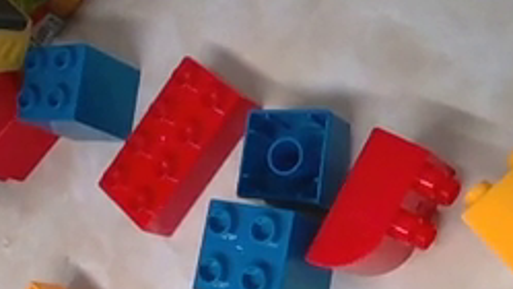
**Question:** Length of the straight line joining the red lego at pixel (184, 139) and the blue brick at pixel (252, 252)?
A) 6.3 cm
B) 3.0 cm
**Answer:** A) 6.3 cm

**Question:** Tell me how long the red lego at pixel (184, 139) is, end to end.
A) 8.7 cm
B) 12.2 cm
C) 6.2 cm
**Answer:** C) 6.2 cm

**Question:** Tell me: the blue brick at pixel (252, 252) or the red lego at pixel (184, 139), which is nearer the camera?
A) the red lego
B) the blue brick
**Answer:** B) the blue brick

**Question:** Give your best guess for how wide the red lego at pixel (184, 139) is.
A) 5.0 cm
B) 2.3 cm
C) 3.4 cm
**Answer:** C) 3.4 cm

